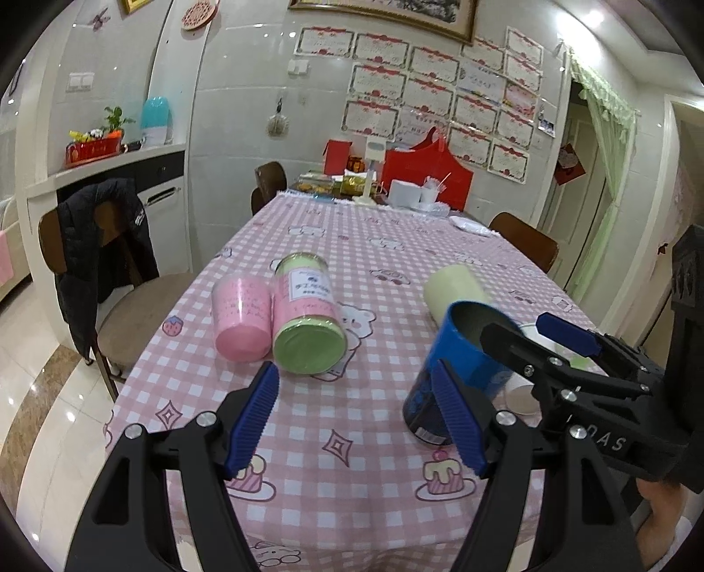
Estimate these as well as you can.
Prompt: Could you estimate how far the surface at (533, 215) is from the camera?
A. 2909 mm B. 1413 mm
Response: B

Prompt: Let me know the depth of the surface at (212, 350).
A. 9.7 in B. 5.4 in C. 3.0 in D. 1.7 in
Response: A

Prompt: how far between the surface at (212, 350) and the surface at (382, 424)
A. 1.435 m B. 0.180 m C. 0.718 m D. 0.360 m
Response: B

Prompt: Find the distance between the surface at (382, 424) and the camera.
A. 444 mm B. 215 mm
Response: B

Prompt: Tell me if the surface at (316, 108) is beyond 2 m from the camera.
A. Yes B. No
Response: B

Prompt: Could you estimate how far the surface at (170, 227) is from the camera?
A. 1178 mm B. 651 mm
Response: A

